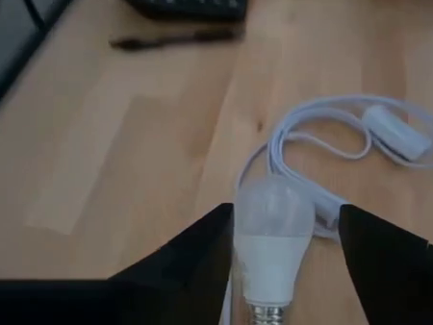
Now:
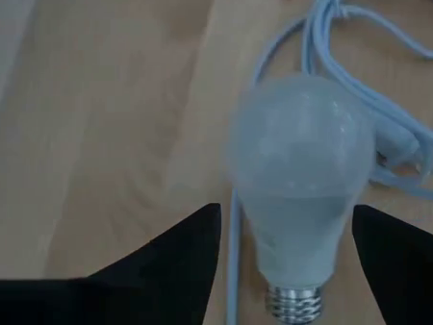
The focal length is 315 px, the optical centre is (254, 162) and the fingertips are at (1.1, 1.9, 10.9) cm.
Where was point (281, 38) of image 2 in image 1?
[254, 155]
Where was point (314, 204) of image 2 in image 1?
[280, 245]
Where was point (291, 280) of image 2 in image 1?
[264, 299]
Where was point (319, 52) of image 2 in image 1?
[275, 161]
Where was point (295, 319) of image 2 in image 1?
out of view
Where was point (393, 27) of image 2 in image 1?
[323, 143]
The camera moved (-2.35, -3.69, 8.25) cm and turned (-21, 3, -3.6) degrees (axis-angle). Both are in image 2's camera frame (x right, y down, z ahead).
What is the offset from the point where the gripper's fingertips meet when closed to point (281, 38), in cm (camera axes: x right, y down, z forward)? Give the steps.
In image 1: (254, 155)
Lens distortion: small
With the camera's turn undone = (254, 155) rotated by (21, -3, 3.6) degrees = (241, 32)
Parallax in x = 241 - 281 = -40 px
Pixels from centre = 241 - 254 = -13 px
Depth = (focal length * move right - pixels from centre * move ahead) / parallax = (315 * (-2.35) - (-13) * 8.25) / (-40) = (-740.25 - (-107.25)) / (-40) = -633 / (-40) = 15.8 cm
Right of the camera = (x - centre x) * depth / focal length = (281 - 254) * 15.8 / 315 = 1.4 cm
Down from the camera = (y - centre y) * depth / focal length = (38 - 162) * 15.8 / 315 = -6.2 cm
From the fingertips = (right, down, depth) - fingertips = (1.4, -6.2, 15.8) - (1.1, 1.9, 10.9) = (0.3, -8.1, 4.9) cm
Between the fingers? no
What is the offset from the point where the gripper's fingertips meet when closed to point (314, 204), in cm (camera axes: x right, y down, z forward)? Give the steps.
In image 1: (280, 245)
Lens distortion: small
With the camera's turn undone = (280, 245) rotated by (21, -3, 3.6) degrees = (261, 128)
Parallax in y = 128 - 204 = -76 px
Pixels from centre = 128 - 162 = -34 px
Depth = (focal length * move down - pixels from centre * move ahead) / parallax = (315 * (-3.69) - (-34) * 8.25) / (-76) = (-1162.35 - (-280.5)) / (-76) = -881.85 / (-76) = 11.6 cm
Right of the camera = (x - centre x) * depth / focal length = (314 - 254) * 11.6 / 315 = 2.2 cm
Down from the camera = (y - centre y) * depth / focal length = (204 - 162) * 11.6 / 315 = 1.5 cm
From the fingertips = (right, down, depth) - fingertips = (2.2, 1.5, 11.6) - (1.1, 1.9, 10.9) = (1.1, -0.4, 0.7) cm
Between the fingers? maybe
